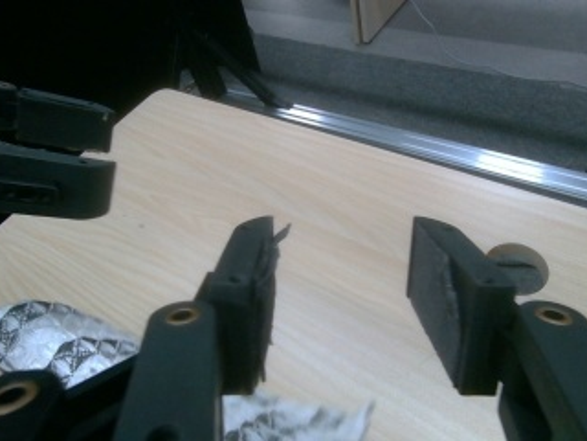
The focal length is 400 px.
- depth at pixel [39, 278] (centimeters): 44
- pixel [299, 309] z distance from camera (centimeters): 35
- depth of pixel [439, 28] (centimeters): 164
- depth gap pixel [299, 118] vs pixel [129, 180] (centimeters): 99
